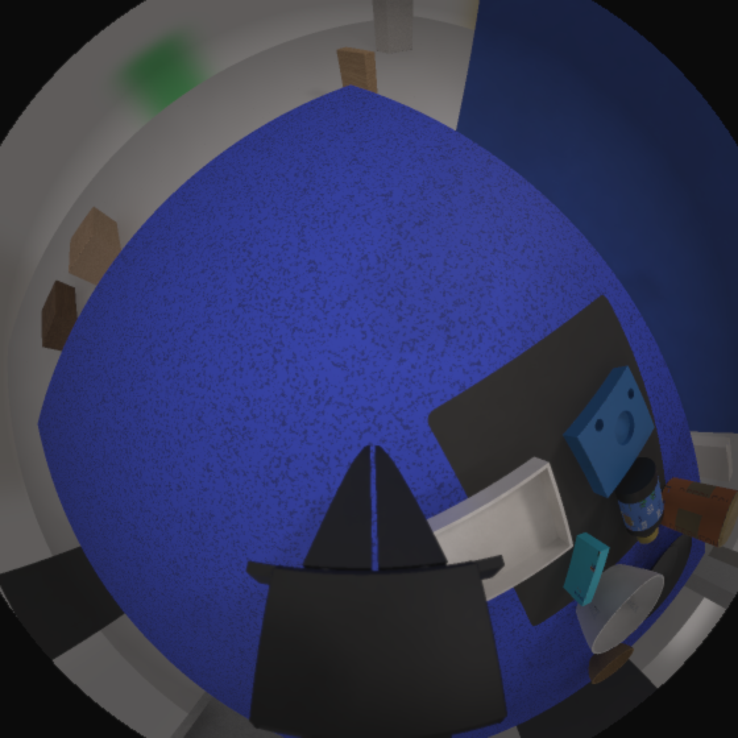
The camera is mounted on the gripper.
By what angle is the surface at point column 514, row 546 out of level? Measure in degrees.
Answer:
0
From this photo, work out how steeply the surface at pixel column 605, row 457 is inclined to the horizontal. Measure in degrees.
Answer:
0
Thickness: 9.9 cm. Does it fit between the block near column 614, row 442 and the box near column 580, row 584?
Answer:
No
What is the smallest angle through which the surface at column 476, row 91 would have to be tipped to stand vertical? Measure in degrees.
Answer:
0
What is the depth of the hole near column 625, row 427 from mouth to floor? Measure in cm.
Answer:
0.7
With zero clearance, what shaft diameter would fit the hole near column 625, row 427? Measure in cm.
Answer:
3.3
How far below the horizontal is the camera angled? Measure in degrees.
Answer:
82
